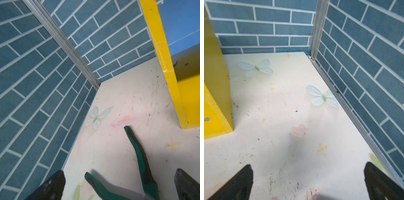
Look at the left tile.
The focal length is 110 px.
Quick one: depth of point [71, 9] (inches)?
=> ~17.6 inches
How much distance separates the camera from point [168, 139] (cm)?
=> ~18.2 centimeters
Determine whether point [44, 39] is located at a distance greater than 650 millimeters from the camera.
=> no
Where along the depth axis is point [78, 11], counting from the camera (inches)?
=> ~17.4 inches
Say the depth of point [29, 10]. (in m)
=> ~0.466 meters
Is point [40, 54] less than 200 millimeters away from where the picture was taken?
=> no
